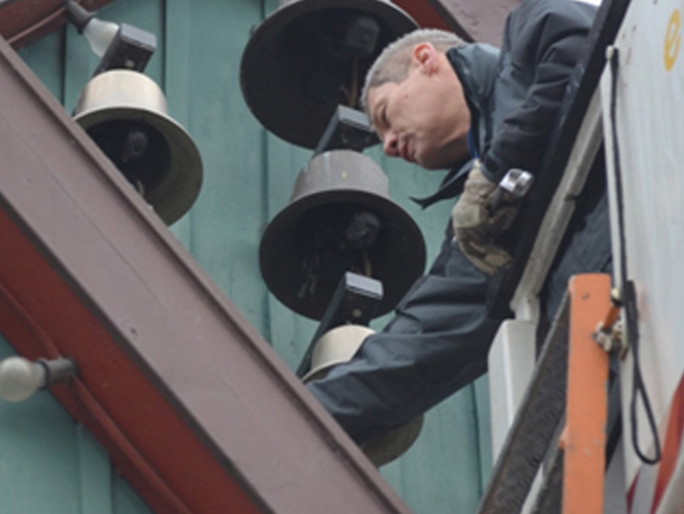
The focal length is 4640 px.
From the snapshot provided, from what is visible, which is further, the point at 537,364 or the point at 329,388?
the point at 329,388

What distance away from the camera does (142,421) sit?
27.1ft

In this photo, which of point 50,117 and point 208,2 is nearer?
point 50,117

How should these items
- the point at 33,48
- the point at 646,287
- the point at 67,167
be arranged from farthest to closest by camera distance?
the point at 33,48 → the point at 67,167 → the point at 646,287

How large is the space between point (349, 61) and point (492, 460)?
1.97 meters

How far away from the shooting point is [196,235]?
39.1 feet

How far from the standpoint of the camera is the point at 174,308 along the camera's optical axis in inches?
332

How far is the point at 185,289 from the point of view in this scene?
27.9 ft

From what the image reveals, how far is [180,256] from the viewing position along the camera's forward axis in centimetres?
859

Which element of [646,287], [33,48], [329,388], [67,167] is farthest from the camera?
[33,48]

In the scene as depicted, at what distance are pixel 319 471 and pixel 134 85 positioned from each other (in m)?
3.37

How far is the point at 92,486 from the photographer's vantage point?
8.41 m

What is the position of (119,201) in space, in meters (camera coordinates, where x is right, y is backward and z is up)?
(-0.42, -8.78, 0.10)

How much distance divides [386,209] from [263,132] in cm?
170

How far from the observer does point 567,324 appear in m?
7.87

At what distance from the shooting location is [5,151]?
29.0 ft

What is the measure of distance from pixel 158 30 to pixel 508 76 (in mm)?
3220

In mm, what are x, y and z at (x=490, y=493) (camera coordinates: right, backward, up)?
(272, -8484, -432)

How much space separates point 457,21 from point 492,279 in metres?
3.09

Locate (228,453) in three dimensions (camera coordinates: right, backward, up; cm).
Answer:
(-19, -794, -34)

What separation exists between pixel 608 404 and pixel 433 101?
3495 mm

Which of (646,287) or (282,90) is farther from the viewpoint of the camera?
(282,90)

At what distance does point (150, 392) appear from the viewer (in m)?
8.21
